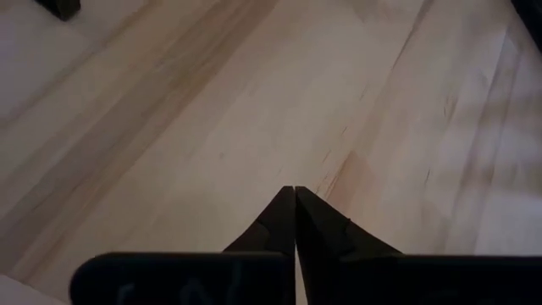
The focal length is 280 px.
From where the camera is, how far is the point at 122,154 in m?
0.137

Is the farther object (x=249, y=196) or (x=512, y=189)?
(x=512, y=189)

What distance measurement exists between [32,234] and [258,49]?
0.155 metres

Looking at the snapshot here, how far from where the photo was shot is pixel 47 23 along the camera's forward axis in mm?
129

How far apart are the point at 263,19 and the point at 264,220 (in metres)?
0.158

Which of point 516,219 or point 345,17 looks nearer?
point 345,17

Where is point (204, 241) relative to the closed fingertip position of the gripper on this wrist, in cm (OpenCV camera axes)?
(-4.8, 2.9, 4.1)

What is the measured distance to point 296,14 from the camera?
20.2 cm

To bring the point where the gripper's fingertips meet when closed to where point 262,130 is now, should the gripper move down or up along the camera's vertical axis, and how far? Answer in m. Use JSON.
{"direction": "up", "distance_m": 0.035}

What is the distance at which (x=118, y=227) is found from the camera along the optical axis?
0.132 metres

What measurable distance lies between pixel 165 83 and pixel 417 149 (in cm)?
21.9

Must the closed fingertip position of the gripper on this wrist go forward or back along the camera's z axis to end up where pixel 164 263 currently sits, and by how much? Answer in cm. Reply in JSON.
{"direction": "back", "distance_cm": 7.5}

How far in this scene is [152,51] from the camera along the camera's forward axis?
15.0cm

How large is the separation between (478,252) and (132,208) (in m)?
0.322

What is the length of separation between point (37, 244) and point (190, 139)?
82mm

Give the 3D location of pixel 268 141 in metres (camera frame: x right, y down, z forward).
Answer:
(-0.003, -0.009, 0.177)

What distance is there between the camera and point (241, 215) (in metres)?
0.163

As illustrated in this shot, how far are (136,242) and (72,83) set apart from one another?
83 mm

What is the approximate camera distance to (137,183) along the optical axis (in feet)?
0.455

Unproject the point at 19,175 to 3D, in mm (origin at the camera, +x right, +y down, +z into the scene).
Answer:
(-110, 9, 117)

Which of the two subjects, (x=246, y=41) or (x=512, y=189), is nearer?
(x=246, y=41)

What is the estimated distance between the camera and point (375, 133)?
0.226 metres

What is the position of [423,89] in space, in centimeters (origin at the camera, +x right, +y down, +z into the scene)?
(14.6, -6.4, 26.6)

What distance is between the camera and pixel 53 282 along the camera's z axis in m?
0.118

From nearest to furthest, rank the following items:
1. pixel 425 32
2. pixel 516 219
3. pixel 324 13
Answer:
pixel 324 13, pixel 425 32, pixel 516 219

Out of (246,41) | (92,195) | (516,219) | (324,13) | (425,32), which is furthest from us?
(516,219)

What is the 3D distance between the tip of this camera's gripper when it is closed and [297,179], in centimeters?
7.5
